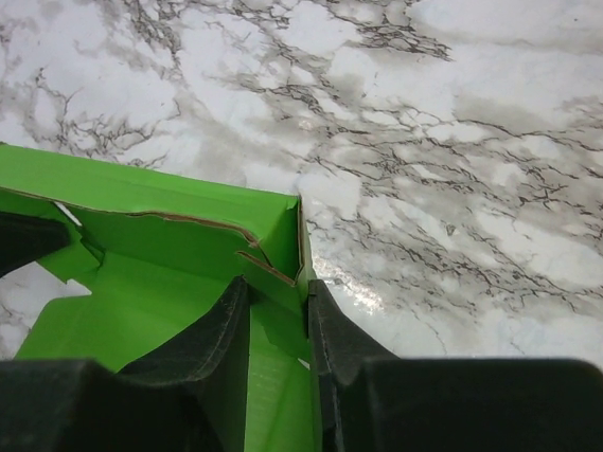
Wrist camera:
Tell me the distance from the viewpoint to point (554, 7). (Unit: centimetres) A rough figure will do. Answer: 27 centimetres
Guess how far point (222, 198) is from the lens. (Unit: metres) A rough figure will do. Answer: 0.13 metres
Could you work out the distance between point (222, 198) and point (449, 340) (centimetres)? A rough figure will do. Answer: 15 centimetres
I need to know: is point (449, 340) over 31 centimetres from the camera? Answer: No
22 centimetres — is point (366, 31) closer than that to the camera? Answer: No
